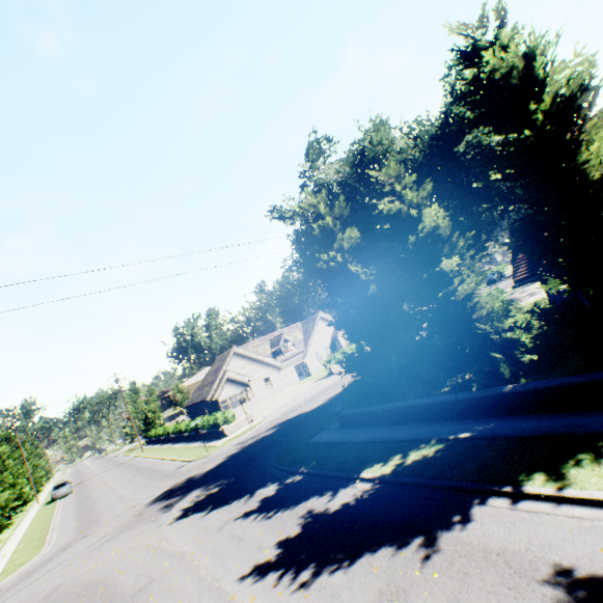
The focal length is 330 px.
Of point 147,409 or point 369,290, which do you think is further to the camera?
point 147,409

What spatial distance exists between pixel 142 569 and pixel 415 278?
13.5 meters

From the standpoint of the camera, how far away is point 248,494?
13.5 m

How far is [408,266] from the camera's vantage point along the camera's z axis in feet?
38.3

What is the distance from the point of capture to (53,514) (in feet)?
101

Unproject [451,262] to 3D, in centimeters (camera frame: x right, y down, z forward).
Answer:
(504, -132, 1096)

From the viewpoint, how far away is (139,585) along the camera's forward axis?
10414mm

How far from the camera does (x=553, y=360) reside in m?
12.2

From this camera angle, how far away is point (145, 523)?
16.0 meters

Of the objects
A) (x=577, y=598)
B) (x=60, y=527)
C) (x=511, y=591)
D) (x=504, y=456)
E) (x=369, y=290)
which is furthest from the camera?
(x=60, y=527)

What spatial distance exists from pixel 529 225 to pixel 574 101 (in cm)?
299

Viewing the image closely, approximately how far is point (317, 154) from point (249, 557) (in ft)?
56.8

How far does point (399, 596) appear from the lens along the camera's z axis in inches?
226

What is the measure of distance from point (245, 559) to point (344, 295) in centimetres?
1024

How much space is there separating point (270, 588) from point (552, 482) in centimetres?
626

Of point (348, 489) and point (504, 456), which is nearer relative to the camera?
point (504, 456)

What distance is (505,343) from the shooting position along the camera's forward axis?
10.4 m

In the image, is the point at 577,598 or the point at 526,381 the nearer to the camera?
the point at 577,598

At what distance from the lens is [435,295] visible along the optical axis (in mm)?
11070

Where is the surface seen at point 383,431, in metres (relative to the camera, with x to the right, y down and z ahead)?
(3.22, 5.06, 13.10)

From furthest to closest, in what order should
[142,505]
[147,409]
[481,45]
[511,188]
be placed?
1. [147,409]
2. [142,505]
3. [511,188]
4. [481,45]

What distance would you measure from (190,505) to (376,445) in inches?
369

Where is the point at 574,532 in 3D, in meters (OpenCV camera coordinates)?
(4.35, 3.68, 5.32)
